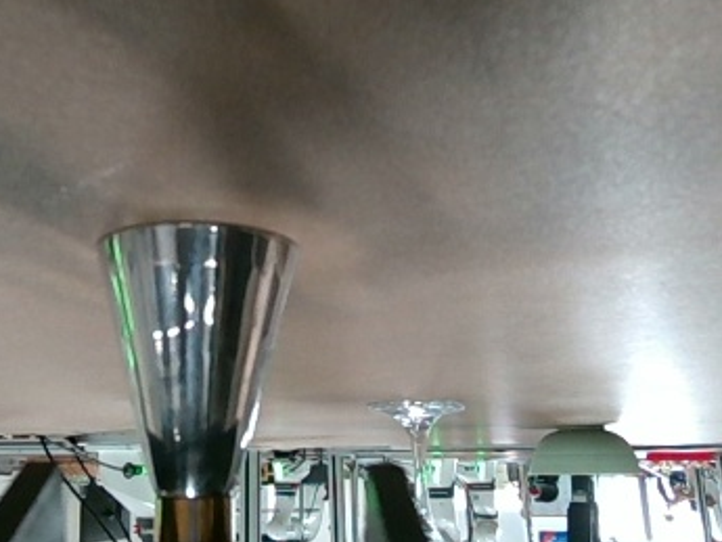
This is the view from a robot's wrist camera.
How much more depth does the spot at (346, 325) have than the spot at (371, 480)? 100mm.
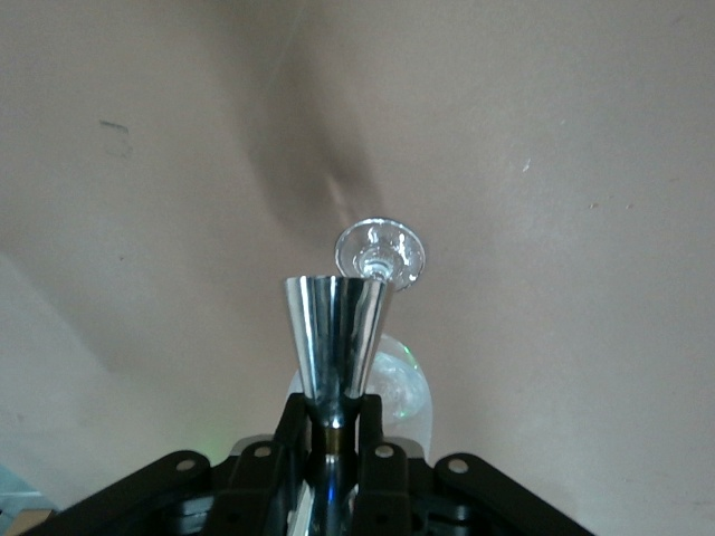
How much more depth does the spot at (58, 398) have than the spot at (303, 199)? 198mm.
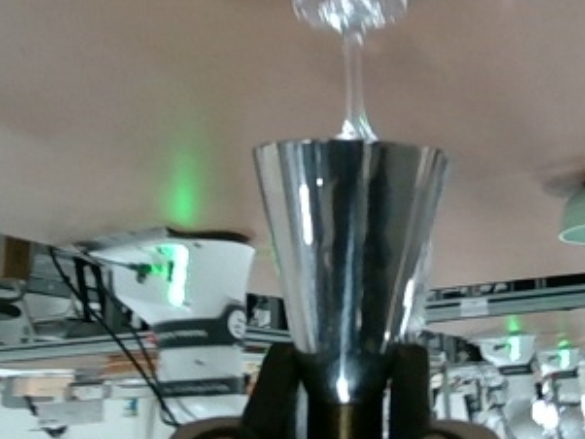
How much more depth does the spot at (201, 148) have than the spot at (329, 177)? 578mm.
